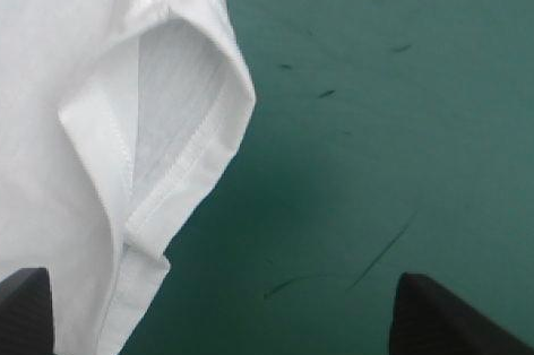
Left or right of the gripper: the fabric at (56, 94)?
Left.

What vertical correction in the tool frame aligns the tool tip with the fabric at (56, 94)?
Up: 0.024 metres.

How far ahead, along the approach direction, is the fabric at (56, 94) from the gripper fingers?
0.099 metres.

